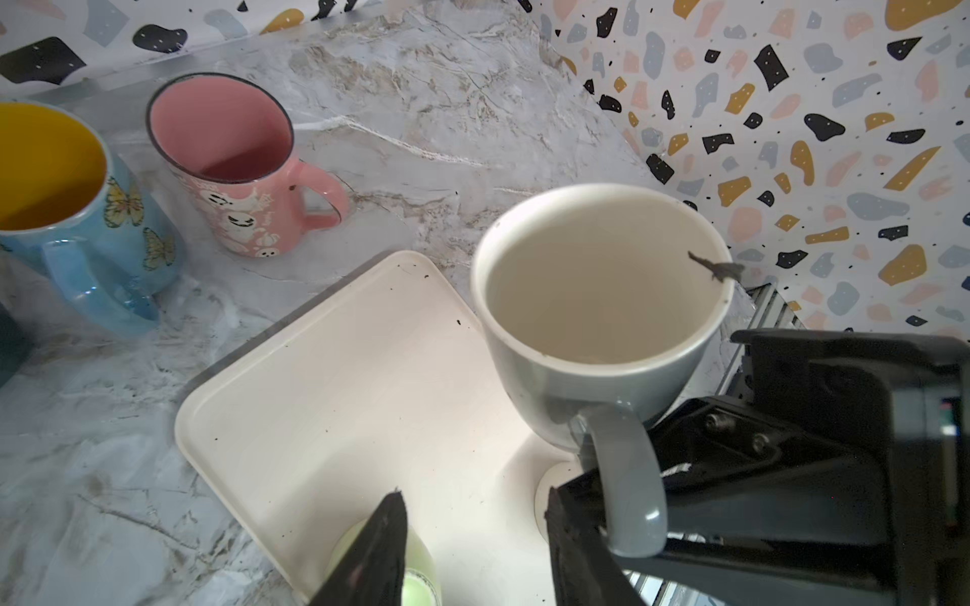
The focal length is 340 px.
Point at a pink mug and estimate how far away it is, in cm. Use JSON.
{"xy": [220, 127], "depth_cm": 26.8}
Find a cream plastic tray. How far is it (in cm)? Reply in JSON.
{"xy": [365, 405], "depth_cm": 33.2}
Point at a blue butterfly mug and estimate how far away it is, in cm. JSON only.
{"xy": [86, 228], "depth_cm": 20.6}
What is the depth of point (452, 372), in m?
0.371
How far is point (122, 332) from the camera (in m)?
0.236
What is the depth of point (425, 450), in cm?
34.1
